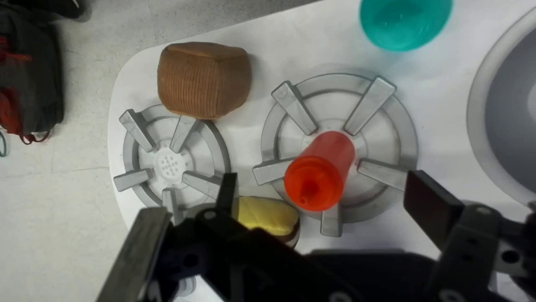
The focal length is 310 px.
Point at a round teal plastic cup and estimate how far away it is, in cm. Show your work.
Position in the image: (403, 23)
Edge pixels: (362, 25), (444, 25)
Size in the image = 444 − 362 = 82 px
True size ≈ 4.8 cm
Distance from the camera = focal length × true size / size in the image = 310 × 4.8 / 82 = 18.1 cm
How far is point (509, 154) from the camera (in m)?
0.225
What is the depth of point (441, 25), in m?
0.181
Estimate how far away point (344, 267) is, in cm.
8.8
